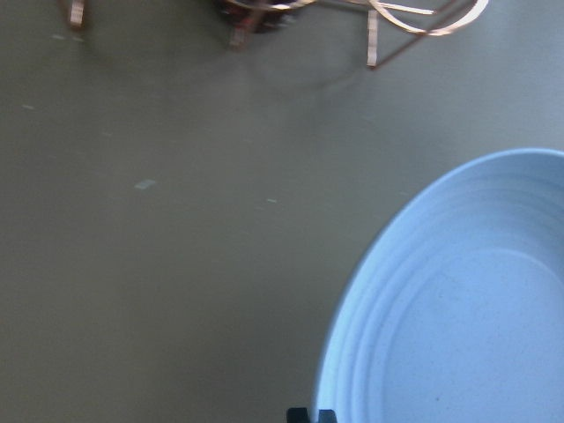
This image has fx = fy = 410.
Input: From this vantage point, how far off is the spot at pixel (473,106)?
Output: Around 36.1 centimetres.
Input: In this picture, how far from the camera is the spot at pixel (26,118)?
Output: That's 26.9 centimetres.
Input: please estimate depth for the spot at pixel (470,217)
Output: 20.5 centimetres from the camera.
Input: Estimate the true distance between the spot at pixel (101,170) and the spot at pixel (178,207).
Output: About 5.6 centimetres, straight-line.
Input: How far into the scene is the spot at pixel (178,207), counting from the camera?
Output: Depth: 28.4 centimetres.
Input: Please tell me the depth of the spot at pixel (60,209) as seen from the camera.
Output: 26.6 centimetres.
